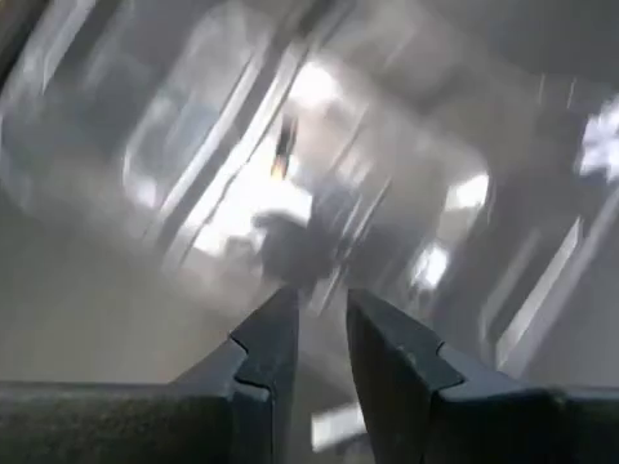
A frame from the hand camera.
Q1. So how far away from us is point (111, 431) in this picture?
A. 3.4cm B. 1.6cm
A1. A

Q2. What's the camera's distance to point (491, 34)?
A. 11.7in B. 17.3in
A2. A

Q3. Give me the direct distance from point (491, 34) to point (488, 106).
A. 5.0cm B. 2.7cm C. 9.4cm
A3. A

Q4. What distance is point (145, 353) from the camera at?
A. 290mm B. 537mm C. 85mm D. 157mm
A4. A

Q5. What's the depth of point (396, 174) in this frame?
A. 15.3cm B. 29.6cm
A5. B

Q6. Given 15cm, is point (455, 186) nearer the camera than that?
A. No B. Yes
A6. A

